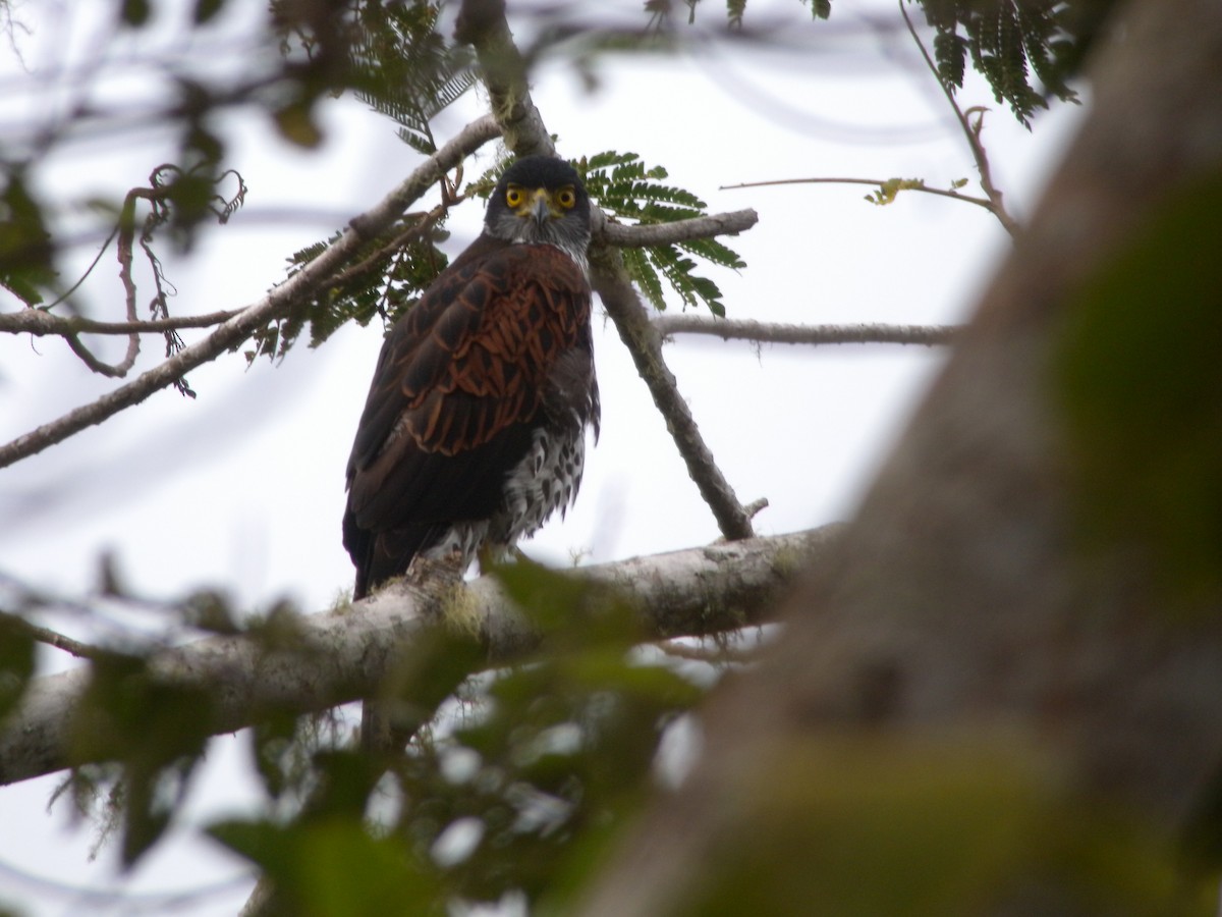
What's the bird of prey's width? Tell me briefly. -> About 0.2 m across.
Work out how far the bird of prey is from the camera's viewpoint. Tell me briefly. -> About 1.7 m.
